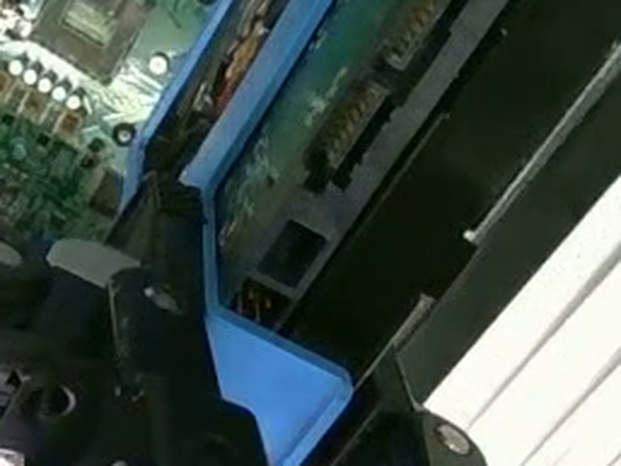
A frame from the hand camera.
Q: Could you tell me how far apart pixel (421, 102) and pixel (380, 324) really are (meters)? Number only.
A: 0.029
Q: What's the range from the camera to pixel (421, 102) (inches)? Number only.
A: 4.8
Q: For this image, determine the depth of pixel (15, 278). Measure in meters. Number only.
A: 0.102
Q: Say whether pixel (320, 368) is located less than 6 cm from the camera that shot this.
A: nope
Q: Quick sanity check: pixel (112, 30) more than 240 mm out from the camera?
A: yep
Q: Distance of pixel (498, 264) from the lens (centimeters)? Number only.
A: 30.1
